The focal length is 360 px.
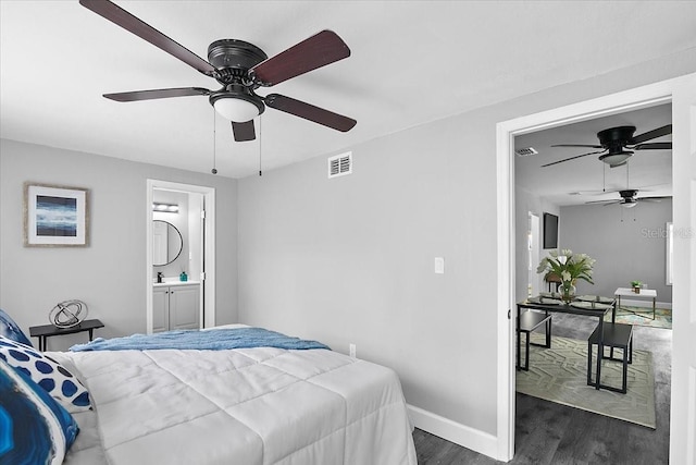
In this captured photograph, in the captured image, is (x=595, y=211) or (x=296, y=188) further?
(x=595, y=211)

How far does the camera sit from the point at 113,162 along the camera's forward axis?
151 inches

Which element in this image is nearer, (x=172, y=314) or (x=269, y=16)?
(x=269, y=16)

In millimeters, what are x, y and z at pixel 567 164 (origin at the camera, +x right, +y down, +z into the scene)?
(2649, -815, 4395)

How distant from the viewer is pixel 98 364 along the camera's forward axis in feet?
6.57

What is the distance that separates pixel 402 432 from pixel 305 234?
2.34 m

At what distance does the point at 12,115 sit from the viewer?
2680 mm

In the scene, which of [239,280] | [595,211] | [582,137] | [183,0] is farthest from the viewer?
[595,211]

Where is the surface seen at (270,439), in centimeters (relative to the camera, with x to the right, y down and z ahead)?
(-30, 79, 139)

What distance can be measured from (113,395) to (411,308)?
2017mm

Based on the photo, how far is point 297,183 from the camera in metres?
3.99

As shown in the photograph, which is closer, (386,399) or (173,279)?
(386,399)

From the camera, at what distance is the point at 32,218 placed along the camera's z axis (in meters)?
3.35

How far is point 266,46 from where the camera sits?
5.77ft

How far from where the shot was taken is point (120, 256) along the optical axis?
3861mm

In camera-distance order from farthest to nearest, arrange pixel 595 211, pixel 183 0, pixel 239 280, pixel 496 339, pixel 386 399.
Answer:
pixel 595 211 > pixel 239 280 > pixel 496 339 > pixel 386 399 > pixel 183 0

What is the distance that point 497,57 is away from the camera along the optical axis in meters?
1.87

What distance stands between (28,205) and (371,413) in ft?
11.8

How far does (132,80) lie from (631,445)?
397cm

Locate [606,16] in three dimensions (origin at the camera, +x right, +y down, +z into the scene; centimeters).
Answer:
(109, -91, 154)

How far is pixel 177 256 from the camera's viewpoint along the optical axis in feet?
18.5

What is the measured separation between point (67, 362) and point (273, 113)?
196 centimetres

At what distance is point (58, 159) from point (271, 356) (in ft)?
9.87
